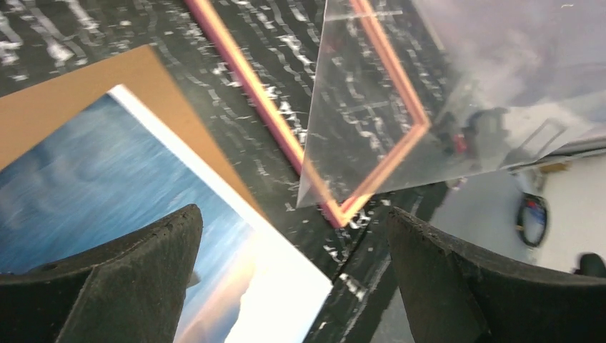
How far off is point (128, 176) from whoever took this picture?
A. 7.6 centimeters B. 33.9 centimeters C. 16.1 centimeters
B
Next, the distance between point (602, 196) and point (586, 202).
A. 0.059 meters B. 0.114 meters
B
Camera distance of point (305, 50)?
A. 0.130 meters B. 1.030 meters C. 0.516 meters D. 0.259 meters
C
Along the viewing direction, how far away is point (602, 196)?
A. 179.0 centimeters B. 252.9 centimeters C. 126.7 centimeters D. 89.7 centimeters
B
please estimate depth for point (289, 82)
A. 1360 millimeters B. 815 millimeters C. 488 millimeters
C
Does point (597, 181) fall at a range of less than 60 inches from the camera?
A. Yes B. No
B
